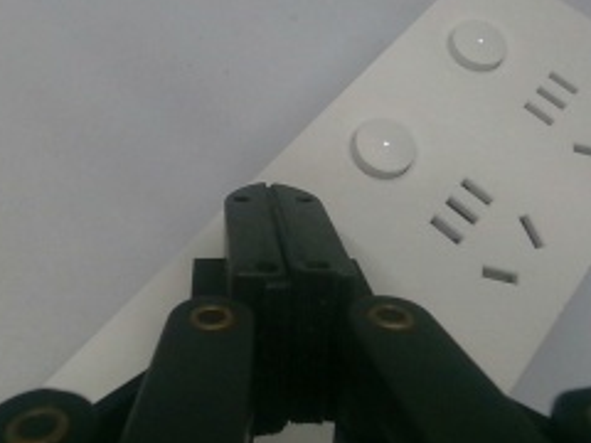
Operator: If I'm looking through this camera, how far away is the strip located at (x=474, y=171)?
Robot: 12.8 centimeters
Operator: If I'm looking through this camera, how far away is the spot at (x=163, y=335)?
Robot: 6.6 centimeters
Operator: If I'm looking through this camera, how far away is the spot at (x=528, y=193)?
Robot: 12.9 centimeters
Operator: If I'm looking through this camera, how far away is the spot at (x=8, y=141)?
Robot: 13.9 centimeters
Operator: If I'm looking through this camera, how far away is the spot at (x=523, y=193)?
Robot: 12.9 centimeters
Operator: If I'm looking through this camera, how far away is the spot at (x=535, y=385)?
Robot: 14.8 centimeters
